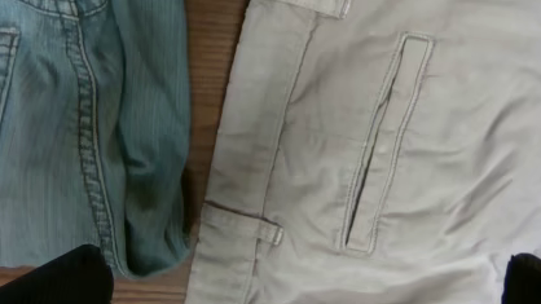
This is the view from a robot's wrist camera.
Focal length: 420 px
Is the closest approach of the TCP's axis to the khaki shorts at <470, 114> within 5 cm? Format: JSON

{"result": false}

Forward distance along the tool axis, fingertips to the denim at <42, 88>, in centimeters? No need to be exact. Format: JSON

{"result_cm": 13}

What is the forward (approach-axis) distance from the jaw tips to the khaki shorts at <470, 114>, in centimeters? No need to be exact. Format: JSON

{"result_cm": 18}

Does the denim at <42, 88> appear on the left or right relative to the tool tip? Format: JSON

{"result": "left"}

